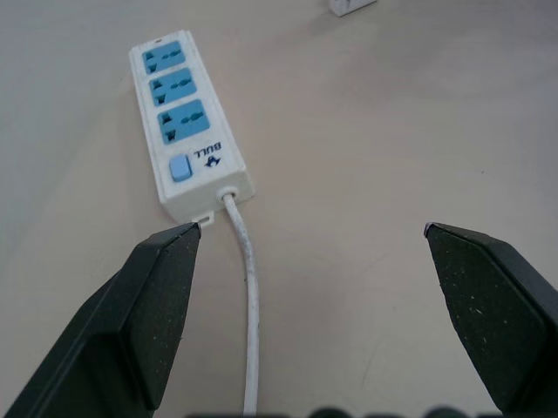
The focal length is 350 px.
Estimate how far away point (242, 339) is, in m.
0.19
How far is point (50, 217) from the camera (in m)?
0.26
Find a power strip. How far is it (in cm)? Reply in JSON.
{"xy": [198, 165], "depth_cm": 21.2}
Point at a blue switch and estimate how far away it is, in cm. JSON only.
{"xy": [179, 165], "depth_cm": 21.1}
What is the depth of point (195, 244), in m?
0.10
